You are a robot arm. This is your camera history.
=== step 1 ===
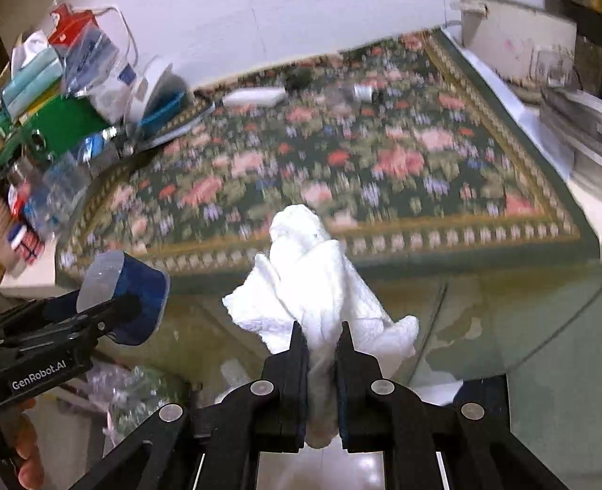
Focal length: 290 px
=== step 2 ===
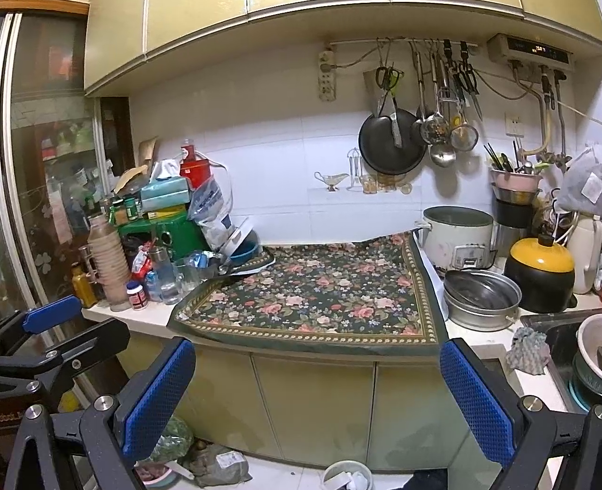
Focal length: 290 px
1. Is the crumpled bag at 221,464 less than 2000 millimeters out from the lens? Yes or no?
yes
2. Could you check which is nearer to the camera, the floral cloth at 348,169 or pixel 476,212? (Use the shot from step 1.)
pixel 476,212
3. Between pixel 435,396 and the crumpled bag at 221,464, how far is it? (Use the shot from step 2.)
905 millimeters
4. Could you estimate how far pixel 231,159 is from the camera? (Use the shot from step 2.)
1123 millimeters
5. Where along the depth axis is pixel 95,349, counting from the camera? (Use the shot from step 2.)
102 millimeters
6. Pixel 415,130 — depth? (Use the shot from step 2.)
851 millimeters
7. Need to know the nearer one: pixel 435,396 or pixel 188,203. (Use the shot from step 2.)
pixel 435,396
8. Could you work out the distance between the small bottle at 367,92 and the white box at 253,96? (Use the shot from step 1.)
239 millimeters
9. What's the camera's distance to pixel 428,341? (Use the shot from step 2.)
584 millimeters
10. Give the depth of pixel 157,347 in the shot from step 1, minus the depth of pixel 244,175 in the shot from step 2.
-516 millimeters
